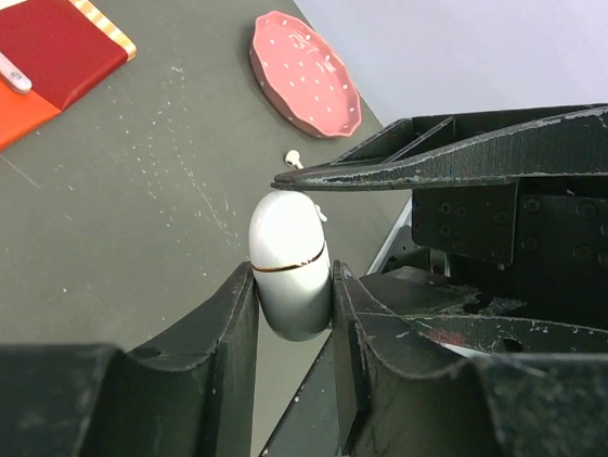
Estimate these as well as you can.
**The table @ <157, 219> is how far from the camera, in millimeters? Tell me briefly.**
Looks like 351 mm.

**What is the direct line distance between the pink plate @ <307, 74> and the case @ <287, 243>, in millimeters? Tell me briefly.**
Approximately 516 mm.

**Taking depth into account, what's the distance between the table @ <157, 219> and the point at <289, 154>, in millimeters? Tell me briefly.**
About 194 mm apart.

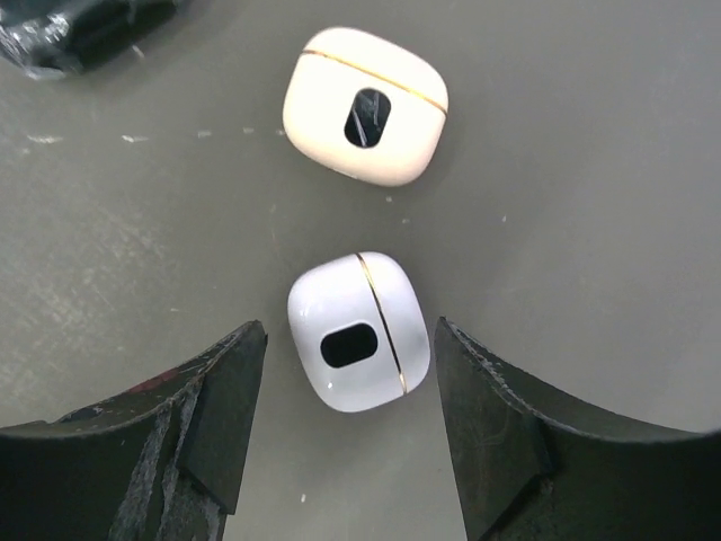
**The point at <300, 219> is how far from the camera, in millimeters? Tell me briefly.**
Looks like 162 mm.

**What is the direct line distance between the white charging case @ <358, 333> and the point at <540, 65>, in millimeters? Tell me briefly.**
Approximately 129 mm.

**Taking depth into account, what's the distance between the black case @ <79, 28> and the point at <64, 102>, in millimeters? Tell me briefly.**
About 28 mm apart.

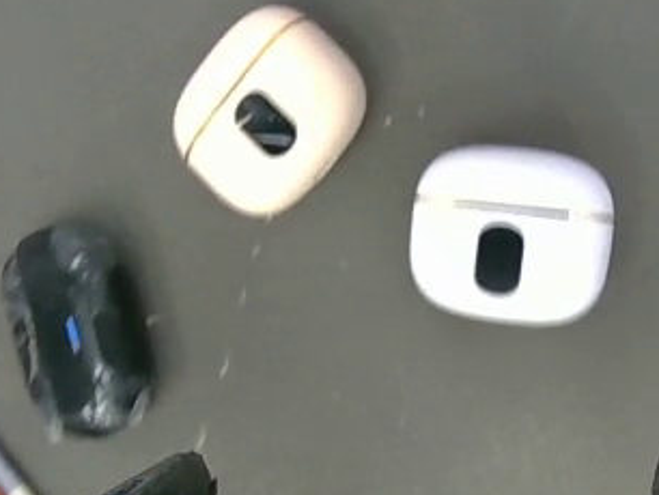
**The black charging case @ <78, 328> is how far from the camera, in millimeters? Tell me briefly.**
Looks like 264 mm.

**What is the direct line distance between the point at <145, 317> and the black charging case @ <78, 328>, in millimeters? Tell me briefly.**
Approximately 24 mm.

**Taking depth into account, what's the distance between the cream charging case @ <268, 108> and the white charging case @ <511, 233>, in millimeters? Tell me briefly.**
About 74 mm apart.

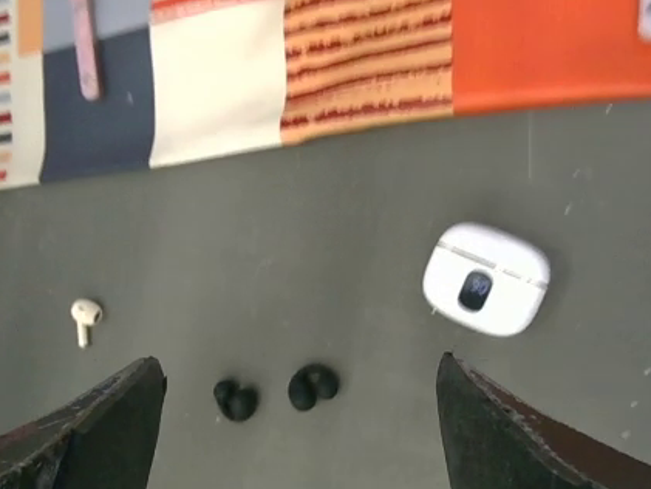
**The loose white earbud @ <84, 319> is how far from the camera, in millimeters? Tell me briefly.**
Looks like 376 mm.

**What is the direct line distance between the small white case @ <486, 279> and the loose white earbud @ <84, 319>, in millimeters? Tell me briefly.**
Approximately 249 mm.

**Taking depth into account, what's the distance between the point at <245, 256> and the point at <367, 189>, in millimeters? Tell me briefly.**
About 81 mm apart.

